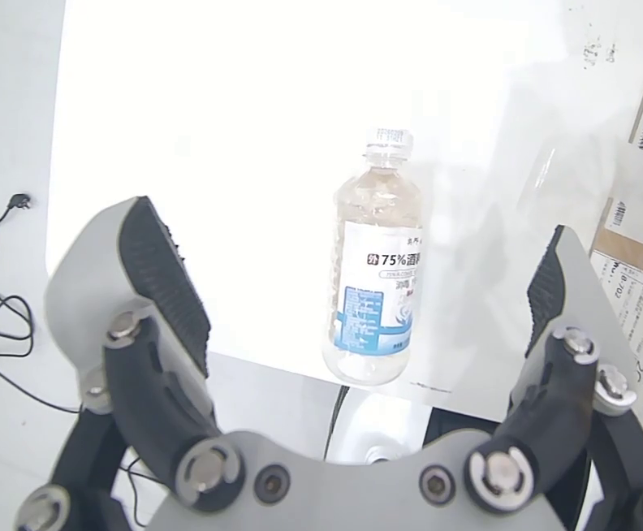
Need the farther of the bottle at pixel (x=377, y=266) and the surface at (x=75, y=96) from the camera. the surface at (x=75, y=96)
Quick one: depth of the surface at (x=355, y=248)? 256mm
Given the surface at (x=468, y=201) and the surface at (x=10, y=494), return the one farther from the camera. the surface at (x=10, y=494)
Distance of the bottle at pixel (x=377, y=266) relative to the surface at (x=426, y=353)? 125mm
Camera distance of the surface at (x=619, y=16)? 232mm
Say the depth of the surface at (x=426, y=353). 339mm
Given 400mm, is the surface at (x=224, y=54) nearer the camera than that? yes
